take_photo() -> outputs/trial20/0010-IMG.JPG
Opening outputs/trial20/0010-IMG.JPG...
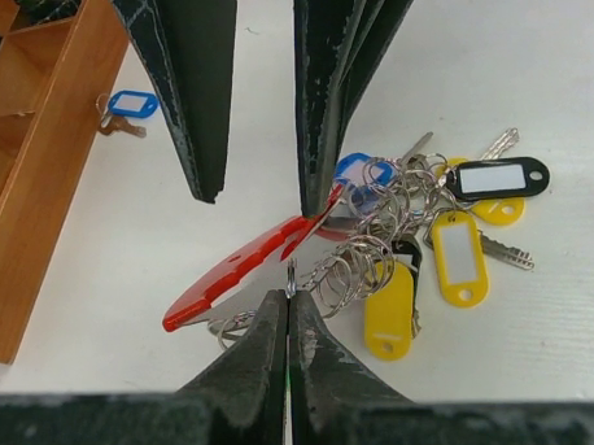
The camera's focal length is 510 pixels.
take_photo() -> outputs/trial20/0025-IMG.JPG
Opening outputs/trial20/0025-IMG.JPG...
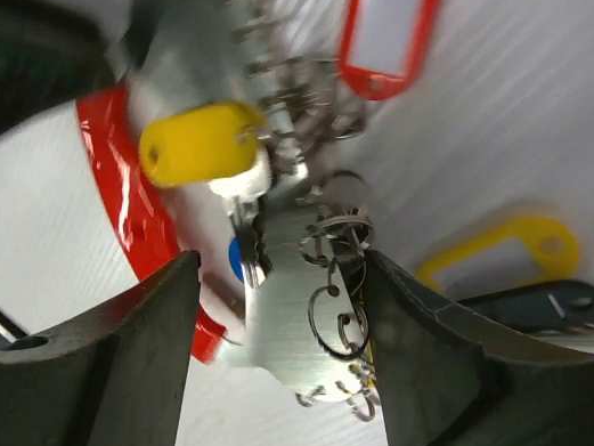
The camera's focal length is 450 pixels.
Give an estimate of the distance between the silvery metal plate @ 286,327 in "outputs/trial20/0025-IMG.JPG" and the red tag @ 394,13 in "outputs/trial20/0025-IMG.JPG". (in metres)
0.099

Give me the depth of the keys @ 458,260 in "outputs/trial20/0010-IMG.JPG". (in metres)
0.242

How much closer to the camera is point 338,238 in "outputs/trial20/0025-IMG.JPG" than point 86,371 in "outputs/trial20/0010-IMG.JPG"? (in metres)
0.171

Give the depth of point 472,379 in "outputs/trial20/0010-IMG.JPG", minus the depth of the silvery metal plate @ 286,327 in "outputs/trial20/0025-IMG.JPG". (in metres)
0.073

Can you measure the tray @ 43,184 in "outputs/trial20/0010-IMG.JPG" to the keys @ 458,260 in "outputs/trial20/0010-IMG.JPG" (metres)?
0.282

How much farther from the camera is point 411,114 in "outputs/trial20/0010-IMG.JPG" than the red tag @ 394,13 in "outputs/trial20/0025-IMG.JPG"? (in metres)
0.178

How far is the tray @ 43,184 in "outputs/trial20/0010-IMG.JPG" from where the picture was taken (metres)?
0.354

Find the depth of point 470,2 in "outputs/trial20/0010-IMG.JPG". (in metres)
0.307

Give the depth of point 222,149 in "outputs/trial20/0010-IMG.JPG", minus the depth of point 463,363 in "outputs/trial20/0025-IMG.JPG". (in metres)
0.085

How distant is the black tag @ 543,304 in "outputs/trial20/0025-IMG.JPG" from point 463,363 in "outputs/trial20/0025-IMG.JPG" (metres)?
0.080

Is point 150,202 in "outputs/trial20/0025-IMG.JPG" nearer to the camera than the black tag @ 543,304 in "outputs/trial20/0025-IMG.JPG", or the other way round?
black tag @ 543,304 in "outputs/trial20/0025-IMG.JPG"

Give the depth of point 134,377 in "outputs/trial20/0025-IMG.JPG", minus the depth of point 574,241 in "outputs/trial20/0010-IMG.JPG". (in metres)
-0.145

